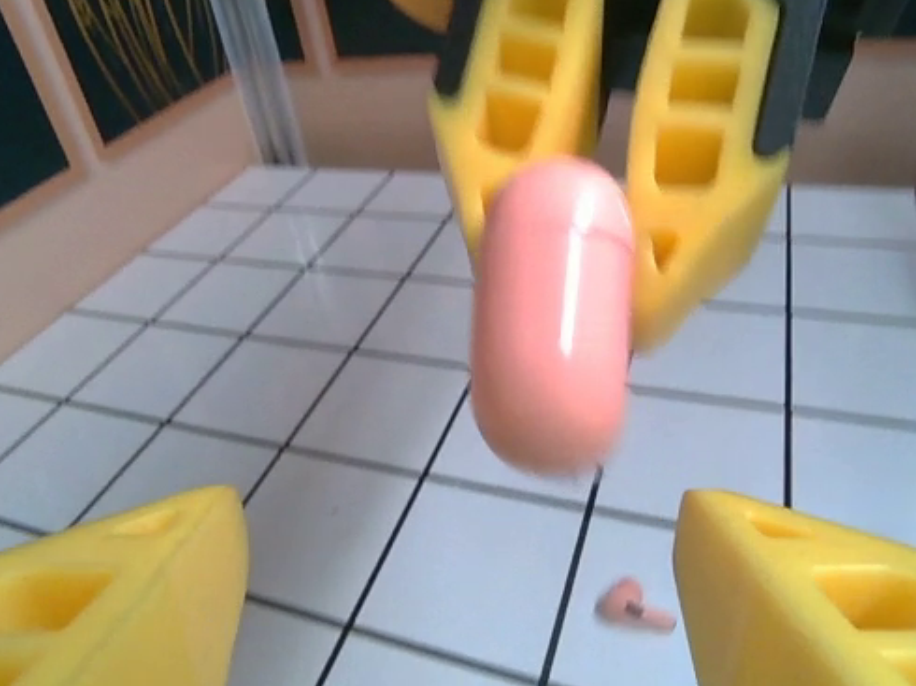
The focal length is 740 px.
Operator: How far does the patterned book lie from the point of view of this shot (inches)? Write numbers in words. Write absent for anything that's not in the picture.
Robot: absent
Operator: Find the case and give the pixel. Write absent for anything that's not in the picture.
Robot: (552,314)
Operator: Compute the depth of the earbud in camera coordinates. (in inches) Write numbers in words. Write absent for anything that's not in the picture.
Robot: fourteen inches
